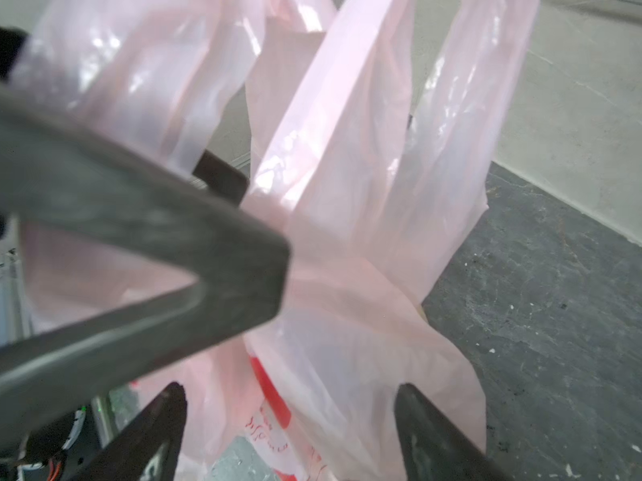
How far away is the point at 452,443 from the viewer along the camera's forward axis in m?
0.068

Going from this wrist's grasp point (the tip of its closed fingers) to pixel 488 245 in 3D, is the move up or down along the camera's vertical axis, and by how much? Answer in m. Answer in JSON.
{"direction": "up", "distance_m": 0.044}

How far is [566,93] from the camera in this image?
44.9cm

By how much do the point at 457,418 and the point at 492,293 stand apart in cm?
21.6

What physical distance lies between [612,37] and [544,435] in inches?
18.26

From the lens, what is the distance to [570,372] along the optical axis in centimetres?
34.8

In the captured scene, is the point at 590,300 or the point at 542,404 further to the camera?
the point at 590,300

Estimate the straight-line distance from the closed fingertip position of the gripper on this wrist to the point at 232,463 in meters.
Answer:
0.265

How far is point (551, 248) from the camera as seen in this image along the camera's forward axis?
1.455 feet

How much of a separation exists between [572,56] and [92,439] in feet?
2.539

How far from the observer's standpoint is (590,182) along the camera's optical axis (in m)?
0.482

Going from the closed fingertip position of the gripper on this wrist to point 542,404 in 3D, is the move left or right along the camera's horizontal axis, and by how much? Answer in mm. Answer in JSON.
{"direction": "right", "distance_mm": 255}

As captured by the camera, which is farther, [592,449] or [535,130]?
[535,130]

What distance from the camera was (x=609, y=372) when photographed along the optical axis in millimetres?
351

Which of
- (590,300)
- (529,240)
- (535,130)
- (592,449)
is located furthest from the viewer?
(535,130)

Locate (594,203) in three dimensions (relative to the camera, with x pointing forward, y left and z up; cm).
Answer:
(48.8, -43.5, 5.5)

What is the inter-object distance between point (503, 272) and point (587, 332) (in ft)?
0.342

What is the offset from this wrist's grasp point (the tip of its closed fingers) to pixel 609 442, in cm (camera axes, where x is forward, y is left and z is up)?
(22.0, -30.6, -14.4)

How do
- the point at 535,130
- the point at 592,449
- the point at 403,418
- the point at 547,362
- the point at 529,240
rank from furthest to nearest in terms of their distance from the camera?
1. the point at 535,130
2. the point at 529,240
3. the point at 547,362
4. the point at 592,449
5. the point at 403,418

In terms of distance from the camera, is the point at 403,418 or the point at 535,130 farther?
the point at 535,130

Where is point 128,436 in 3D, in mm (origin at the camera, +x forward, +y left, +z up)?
(63, 49, -47)

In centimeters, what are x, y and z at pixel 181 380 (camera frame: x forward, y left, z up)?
(13.8, 7.5, -7.1)

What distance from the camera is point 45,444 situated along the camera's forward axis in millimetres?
250

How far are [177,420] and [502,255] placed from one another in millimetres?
472

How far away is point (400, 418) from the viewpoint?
9.2 centimetres

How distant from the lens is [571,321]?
38.3 centimetres

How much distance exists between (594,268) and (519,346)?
0.580 ft
